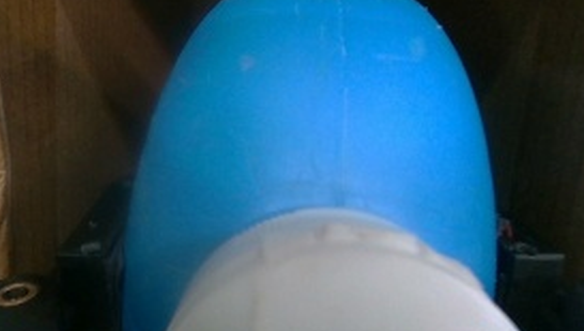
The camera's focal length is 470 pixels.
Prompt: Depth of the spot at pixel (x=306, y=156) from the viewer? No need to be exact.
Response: roughly 7 centimetres

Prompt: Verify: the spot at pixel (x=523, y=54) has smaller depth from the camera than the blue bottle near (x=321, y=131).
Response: no

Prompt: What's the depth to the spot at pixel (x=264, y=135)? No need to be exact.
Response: roughly 7 centimetres

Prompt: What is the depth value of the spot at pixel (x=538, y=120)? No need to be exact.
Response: roughly 10 centimetres

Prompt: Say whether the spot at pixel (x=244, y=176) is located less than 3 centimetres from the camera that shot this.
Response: no

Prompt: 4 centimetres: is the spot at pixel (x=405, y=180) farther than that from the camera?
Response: yes

